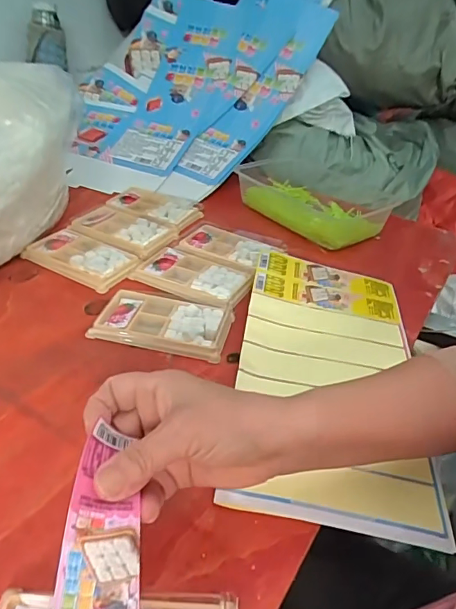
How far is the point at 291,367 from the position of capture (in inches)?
17.81

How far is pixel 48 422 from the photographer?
388mm

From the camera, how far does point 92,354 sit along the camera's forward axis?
46.0 centimetres

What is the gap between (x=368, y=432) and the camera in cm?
29.6

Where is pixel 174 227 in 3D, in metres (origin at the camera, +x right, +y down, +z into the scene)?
(-0.074, -0.107, 0.649)

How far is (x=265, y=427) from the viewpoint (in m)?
0.270

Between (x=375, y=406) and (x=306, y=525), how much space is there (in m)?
0.101

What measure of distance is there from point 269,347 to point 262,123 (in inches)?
19.95

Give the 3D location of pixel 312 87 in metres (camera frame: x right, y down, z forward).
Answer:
(0.148, -0.380, 0.821)

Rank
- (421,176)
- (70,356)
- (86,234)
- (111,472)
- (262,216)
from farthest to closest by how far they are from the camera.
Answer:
(421,176) > (262,216) > (86,234) > (70,356) > (111,472)

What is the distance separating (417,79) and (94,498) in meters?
0.907

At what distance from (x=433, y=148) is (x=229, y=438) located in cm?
90.1

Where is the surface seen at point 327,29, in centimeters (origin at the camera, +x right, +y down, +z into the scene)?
(16.9, -46.8, 79.8)

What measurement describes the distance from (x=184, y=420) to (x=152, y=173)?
24.16 inches

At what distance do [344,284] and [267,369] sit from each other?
17.7cm

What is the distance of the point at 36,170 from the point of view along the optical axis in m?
0.555

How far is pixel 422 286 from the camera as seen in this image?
1.928ft

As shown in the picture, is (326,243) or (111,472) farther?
(326,243)

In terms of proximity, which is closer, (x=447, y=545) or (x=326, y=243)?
(x=447, y=545)

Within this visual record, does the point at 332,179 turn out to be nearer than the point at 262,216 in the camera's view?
No

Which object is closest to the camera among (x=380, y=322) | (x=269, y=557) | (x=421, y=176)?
(x=269, y=557)

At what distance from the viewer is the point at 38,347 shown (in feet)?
1.499

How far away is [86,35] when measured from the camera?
97.1cm
